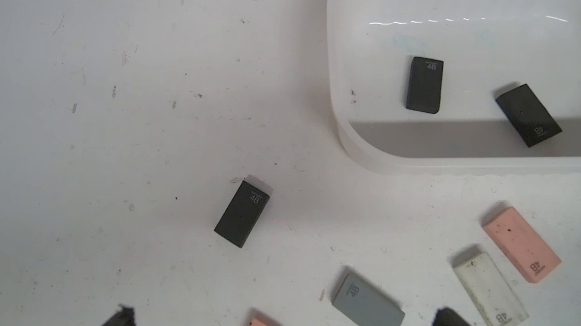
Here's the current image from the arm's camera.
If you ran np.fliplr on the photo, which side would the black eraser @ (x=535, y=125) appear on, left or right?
Left.
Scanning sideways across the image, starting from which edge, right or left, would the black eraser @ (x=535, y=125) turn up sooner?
Right.
